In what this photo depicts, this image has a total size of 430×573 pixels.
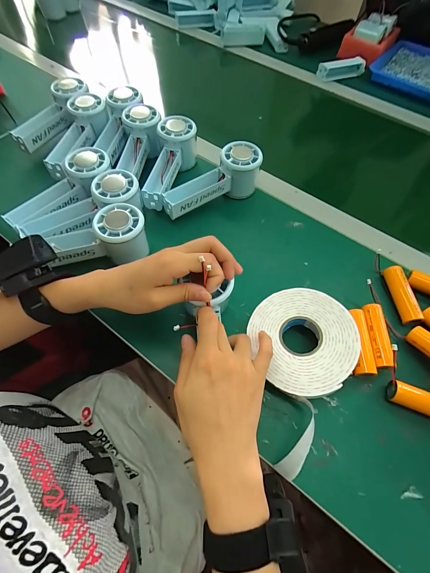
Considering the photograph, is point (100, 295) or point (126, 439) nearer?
point (100, 295)

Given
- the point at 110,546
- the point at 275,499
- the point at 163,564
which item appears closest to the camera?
the point at 110,546

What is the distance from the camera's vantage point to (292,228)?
399mm

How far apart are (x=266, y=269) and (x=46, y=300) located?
28.0cm

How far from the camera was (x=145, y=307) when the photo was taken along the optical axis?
25.6 centimetres

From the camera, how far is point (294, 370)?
27.3 centimetres

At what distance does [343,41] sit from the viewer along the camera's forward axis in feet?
2.059

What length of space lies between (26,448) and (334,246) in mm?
403

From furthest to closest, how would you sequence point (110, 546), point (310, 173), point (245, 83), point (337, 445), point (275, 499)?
point (310, 173) > point (245, 83) > point (337, 445) > point (275, 499) > point (110, 546)

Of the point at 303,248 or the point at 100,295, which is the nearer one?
the point at 100,295

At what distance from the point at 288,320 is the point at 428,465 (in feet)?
0.602

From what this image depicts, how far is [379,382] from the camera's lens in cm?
29.6

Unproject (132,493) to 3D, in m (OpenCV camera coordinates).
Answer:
(-0.102, 0.258, 0.345)

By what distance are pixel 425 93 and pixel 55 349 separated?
3.835ft

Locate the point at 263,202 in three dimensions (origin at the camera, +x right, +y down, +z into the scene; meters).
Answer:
(0.072, -0.126, 0.417)

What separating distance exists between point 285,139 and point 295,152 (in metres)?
0.067

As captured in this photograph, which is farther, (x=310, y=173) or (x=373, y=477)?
(x=310, y=173)

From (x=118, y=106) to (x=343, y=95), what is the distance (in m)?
0.507

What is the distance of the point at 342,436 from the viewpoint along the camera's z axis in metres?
0.272

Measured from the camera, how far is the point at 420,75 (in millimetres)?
625

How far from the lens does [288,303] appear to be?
30.7 cm

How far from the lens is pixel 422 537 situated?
0.235m

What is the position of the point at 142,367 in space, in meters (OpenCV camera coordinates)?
(-0.119, 0.135, 0.459)
